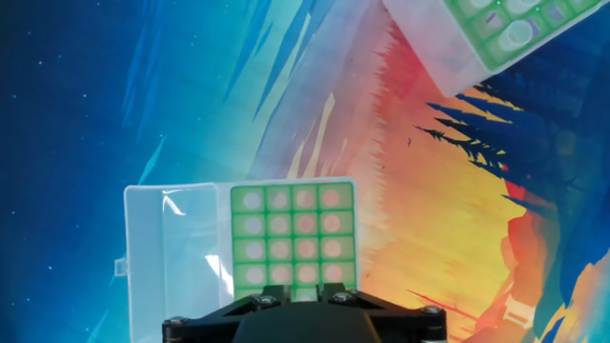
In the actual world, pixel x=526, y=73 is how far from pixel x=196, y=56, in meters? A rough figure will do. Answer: They're about 0.32 m apart.
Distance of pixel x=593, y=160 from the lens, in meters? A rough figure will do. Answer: About 0.40 m.
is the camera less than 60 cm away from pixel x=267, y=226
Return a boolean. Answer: true
